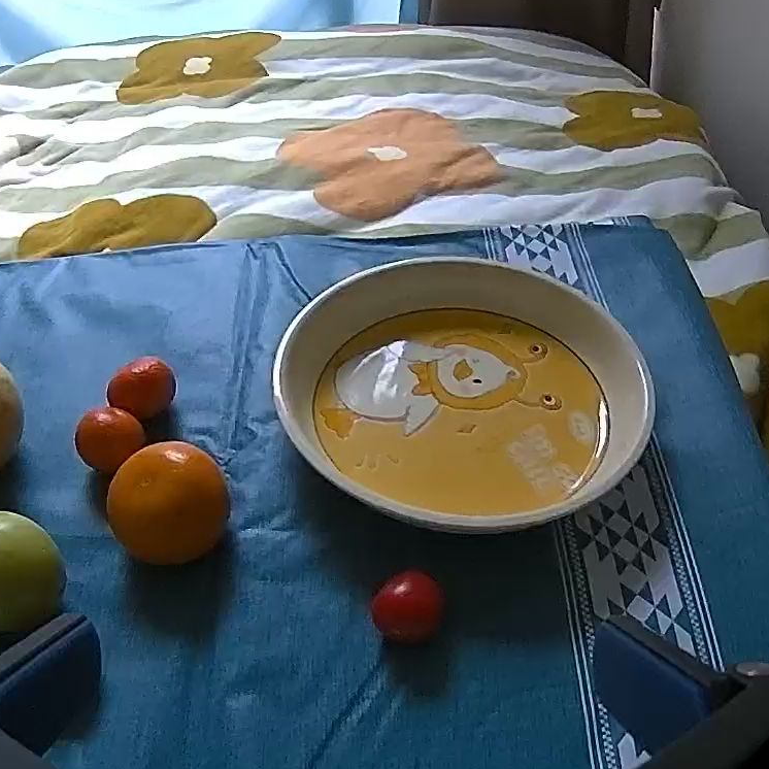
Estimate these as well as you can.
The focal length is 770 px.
The real-world width of the cherry tomato is close to 3.2 cm.
From the camera's viewpoint, the farther of the green apple at [7, 576] and the round cream ceramic bowl is the round cream ceramic bowl.
